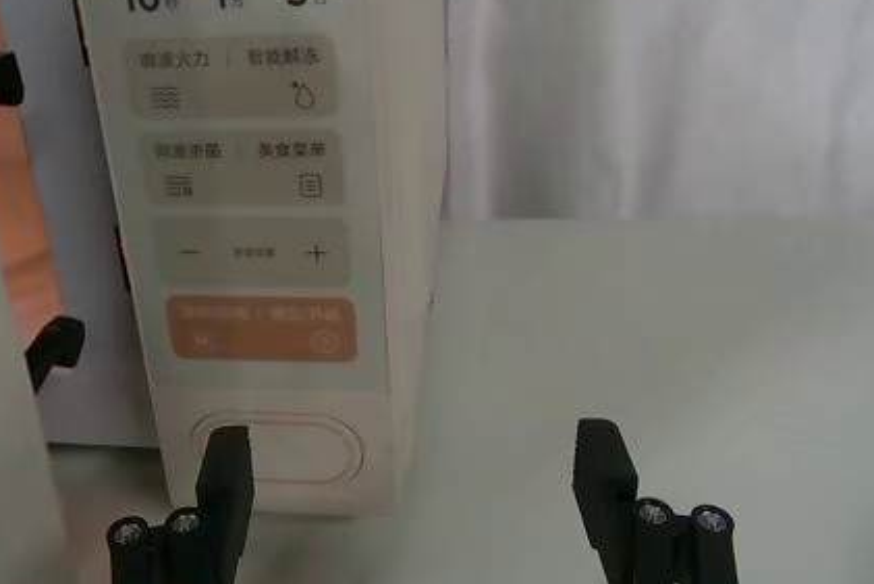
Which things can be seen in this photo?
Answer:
A microwave with its door open, a pale tabletop, a whitish curtain or cloth behind it, and two black gripper fingers.
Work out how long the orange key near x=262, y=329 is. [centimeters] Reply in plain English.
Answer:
5.9cm, roughly.
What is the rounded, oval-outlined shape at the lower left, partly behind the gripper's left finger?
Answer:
It is a large push button that looks like the appliance's door release.
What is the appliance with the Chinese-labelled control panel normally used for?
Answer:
Heating or defrosting food
